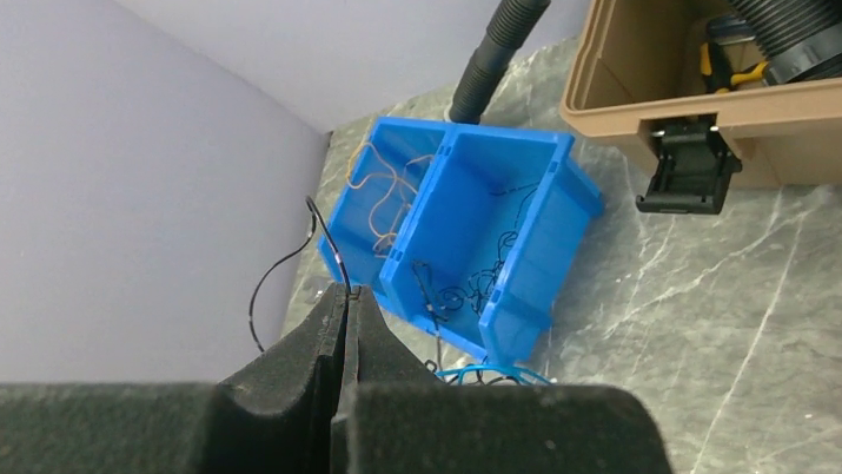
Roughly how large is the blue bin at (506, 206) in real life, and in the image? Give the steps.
Actual size ~ 24.6 cm
Opposite edges: (445, 340), (544, 132)
Size in the image = sqrt((544 - 445)**2 + (340 - 132)**2) = 230 px
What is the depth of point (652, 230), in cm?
50.9
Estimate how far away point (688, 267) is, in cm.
47.5
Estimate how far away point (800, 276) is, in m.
0.41
